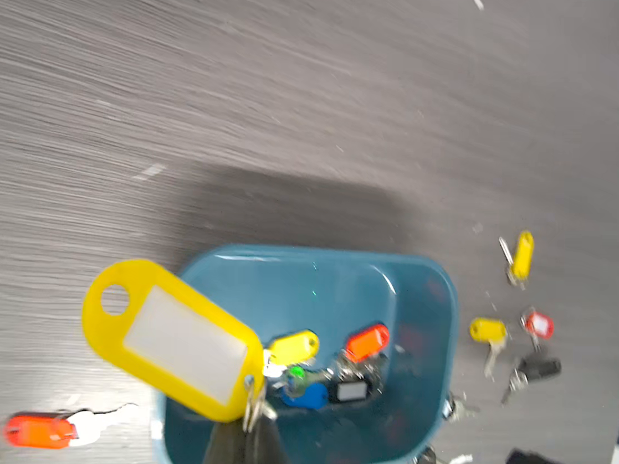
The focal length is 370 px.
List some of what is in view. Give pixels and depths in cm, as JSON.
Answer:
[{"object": "storage box", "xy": [300, 287], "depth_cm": 33.7}]

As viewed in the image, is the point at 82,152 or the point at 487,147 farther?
the point at 487,147

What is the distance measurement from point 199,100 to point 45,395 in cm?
24.3

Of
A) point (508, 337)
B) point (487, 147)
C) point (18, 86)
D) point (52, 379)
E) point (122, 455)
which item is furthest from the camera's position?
point (508, 337)

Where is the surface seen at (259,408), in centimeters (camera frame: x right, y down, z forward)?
(-1.3, 4.1, 9.1)

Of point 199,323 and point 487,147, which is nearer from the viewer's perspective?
point 199,323

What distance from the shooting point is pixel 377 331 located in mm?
378

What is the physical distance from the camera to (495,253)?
1.500ft

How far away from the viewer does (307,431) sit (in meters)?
0.326

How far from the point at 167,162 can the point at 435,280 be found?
23.5 cm

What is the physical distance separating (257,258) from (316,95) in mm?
144

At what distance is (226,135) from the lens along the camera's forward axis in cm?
29.7

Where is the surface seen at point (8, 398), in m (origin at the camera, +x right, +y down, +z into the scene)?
(-0.218, 0.115, 0.232)

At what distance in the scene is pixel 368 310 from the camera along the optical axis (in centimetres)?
37.6

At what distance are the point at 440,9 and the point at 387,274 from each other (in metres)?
0.246

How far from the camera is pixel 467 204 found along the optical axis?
43.2 cm

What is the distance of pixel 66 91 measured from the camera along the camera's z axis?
0.237 meters

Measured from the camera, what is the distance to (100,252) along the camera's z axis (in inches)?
10.07
